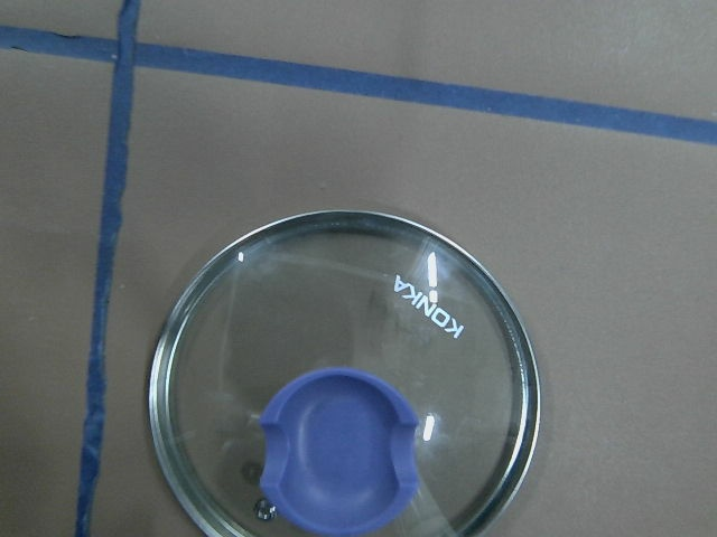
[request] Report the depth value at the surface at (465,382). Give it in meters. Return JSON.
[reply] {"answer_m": 0.236}
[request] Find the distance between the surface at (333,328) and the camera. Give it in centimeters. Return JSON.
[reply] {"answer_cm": 23.4}
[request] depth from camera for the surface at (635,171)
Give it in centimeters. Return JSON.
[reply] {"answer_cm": 22.9}
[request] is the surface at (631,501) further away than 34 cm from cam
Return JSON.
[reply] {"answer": false}
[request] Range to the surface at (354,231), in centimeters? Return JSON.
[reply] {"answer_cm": 22.9}
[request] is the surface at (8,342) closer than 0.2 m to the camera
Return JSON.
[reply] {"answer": false}
